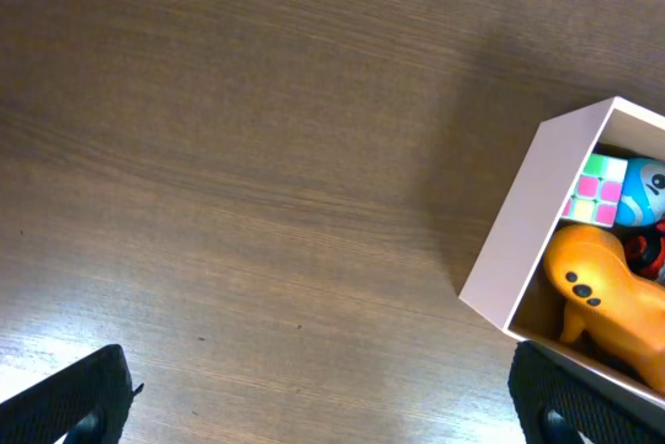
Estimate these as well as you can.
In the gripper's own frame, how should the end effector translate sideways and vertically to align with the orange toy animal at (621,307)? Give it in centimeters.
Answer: Right: 23.9 centimeters; down: 13.1 centimeters.
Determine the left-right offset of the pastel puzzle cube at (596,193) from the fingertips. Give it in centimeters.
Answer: Right: 22.4 centimeters.
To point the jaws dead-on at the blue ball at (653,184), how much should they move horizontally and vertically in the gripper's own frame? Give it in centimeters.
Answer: Right: 26.9 centimeters; down: 4.2 centimeters.
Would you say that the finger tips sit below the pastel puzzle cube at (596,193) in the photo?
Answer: Yes.
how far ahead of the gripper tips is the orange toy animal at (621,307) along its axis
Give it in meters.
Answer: 0.188 meters.
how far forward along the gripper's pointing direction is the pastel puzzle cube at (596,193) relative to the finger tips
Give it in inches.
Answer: 9.3 inches.
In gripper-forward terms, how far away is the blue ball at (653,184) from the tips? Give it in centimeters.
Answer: 23.6 centimeters.
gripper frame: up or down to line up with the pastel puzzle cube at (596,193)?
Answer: Down.
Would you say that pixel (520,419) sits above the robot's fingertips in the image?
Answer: No.
